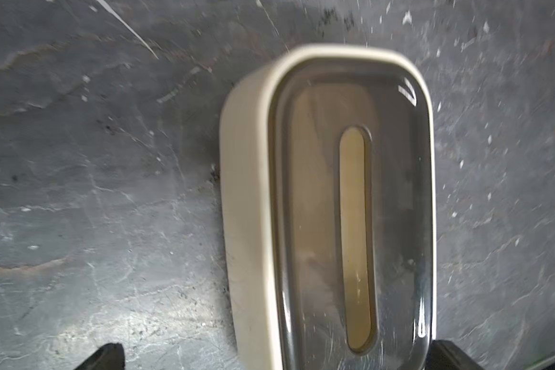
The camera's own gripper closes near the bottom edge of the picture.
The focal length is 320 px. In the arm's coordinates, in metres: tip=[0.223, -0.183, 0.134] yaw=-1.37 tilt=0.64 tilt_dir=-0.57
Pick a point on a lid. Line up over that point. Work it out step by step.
Lid: at (350, 138)
Spot straight below the gripper: (189, 265)
Gap right in the picture ≈ 0.073 m
Gap up in the picture ≈ 0.072 m
Picture right, in the arm's axes = (cos(yaw), sin(yaw)) = (cos(-1.37), sin(-1.37)) = (0.199, -0.980)
Picture up, in the arm's axes = (-sin(yaw), cos(yaw)) = (0.980, 0.199)
Move = gap right × picture right + gap up × picture up = 0.073 × (0.199, -0.980) + 0.072 × (0.980, 0.199) = (0.085, -0.057) m
New position = tip + move = (0.223, -0.183) + (0.085, -0.057) = (0.308, -0.240) m
Length of the move = √(0.085² + (-0.057)²) = 0.102 m
Lined up already (within 0.02 m)? 0.102 ≥ 0.02, so no
